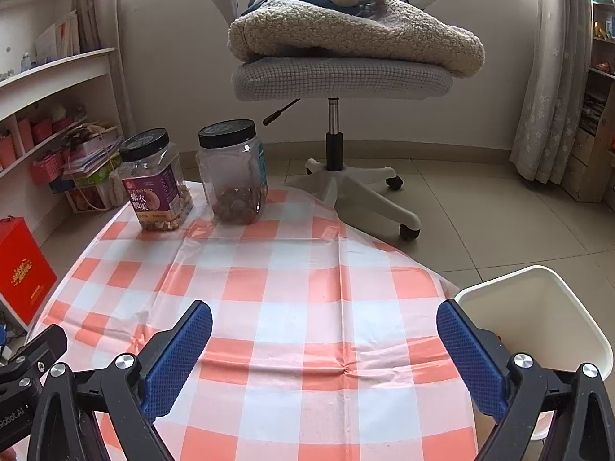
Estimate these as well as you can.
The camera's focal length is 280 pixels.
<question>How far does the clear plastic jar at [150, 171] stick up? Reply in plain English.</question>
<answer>I'd say 163 millimeters.</answer>
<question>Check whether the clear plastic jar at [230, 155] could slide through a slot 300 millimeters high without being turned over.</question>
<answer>Yes.</answer>
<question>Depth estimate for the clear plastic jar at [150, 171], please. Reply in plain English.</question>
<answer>Somewhere near 369 millimeters.</answer>
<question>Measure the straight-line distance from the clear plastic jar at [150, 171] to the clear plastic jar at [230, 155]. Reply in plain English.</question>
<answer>I get 139 millimeters.</answer>
